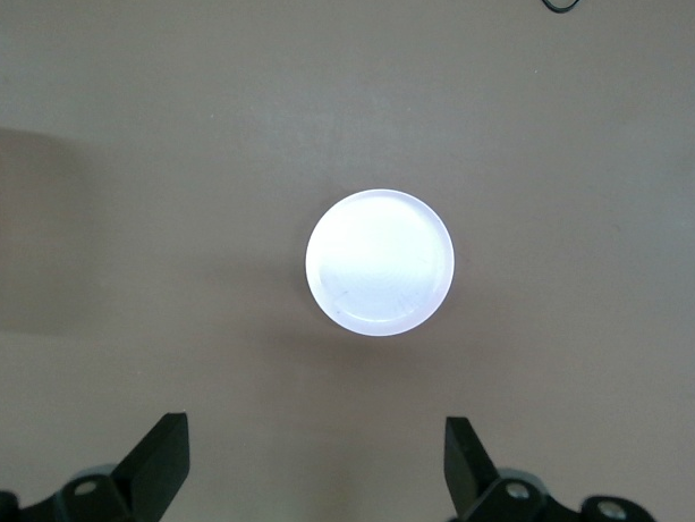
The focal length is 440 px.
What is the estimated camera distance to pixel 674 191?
1.788 feet

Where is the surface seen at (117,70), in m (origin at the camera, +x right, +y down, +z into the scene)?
(-0.276, -0.228, 0.526)

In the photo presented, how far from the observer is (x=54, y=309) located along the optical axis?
569 mm

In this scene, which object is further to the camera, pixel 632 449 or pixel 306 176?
pixel 632 449

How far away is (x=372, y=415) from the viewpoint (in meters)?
0.590

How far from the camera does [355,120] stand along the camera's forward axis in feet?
1.751

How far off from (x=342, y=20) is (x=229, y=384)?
0.477m

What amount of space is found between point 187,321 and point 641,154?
0.611 metres

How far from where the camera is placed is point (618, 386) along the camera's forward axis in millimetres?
584

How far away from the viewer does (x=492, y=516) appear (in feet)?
0.310

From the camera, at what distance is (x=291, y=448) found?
59.8cm

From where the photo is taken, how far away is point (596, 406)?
1.929 ft

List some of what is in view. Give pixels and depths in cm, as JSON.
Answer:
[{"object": "white plate", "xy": [380, 262], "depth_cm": 55.4}]

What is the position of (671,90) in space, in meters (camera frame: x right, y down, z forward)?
(0.392, -0.207, 0.527)

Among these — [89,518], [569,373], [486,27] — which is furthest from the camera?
[569,373]

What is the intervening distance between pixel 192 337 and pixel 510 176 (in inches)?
17.97

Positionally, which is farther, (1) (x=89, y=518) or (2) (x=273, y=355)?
(2) (x=273, y=355)

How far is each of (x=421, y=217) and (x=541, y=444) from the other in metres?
0.358
